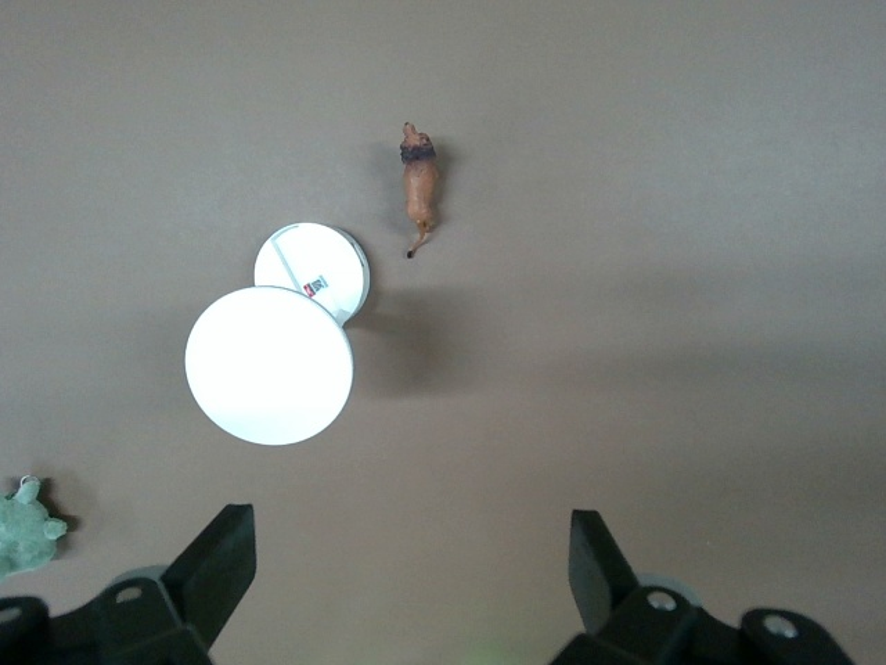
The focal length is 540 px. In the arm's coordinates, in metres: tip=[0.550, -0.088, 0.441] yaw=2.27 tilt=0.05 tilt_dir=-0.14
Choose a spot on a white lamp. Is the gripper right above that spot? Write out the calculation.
White lamp: pixel (312, 273)
Going straight down, the gripper lands at: (454, 344)
Offset right in the picture ≈ -0.149 m
Offset up in the picture ≈ 0.082 m
Picture right, in the arm's axes = (cos(yaw), sin(yaw)) = (cos(2.27), sin(2.27)) = (-0.644, 0.765)
Picture up, in the arm's axes = (-sin(yaw), cos(yaw)) = (-0.765, -0.644)
Move = offset right · picture right + offset up · picture up = -0.149 · (-0.644, 0.765) + 0.082 · (-0.765, -0.644) = (0.033, -0.167) m
Goal = tip + move = (0.550, -0.088) + (0.033, -0.167) = (0.583, -0.255) m
Distance to move = √(0.033² + (-0.167)²) = 0.170 m
Lined up (within 0.02 m)? 0.170 ≥ 0.02, so no
